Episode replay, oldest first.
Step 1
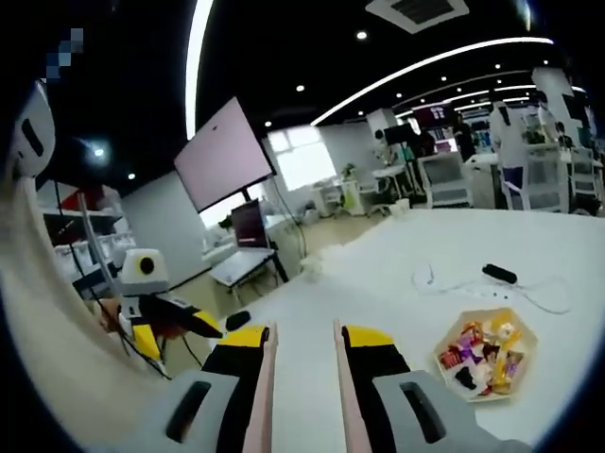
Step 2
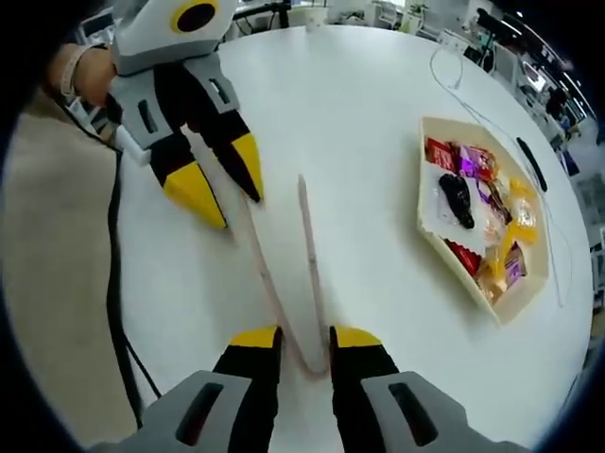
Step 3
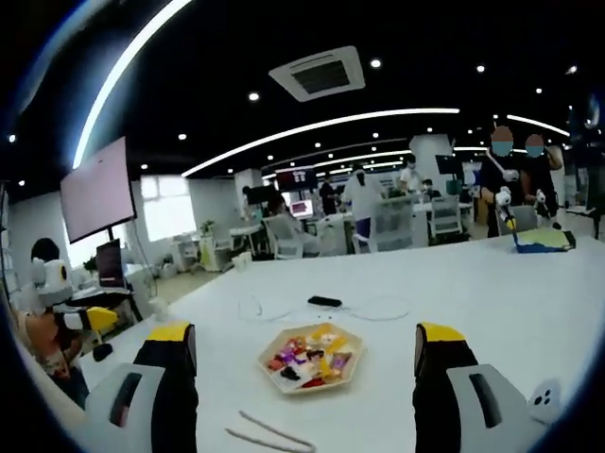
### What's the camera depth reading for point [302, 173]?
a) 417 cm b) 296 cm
b) 296 cm

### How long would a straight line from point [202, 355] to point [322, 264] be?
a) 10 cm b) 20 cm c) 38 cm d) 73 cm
d) 73 cm

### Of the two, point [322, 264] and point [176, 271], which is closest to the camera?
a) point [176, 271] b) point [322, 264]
b) point [322, 264]

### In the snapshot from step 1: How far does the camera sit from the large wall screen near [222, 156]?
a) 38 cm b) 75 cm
b) 75 cm

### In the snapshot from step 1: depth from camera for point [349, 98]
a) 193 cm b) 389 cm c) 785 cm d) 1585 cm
b) 389 cm

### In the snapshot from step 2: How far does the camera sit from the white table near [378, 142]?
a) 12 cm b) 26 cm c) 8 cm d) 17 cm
d) 17 cm

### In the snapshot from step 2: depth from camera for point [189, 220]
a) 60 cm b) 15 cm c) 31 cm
b) 15 cm

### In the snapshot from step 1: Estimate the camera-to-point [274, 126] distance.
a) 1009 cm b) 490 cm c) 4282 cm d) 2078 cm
b) 490 cm

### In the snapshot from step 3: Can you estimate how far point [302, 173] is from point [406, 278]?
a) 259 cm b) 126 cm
a) 259 cm

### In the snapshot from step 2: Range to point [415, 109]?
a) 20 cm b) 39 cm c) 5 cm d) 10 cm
a) 20 cm

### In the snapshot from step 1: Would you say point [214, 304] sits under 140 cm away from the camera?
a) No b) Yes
a) No

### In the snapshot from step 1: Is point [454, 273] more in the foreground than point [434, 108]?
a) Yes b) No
a) Yes

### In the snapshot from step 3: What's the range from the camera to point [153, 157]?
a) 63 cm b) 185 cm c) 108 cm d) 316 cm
d) 316 cm

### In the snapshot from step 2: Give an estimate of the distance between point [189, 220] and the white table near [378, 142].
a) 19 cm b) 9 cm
a) 19 cm

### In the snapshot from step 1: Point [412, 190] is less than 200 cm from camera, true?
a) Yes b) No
b) No

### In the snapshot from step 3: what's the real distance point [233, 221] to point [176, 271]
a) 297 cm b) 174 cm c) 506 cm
a) 297 cm

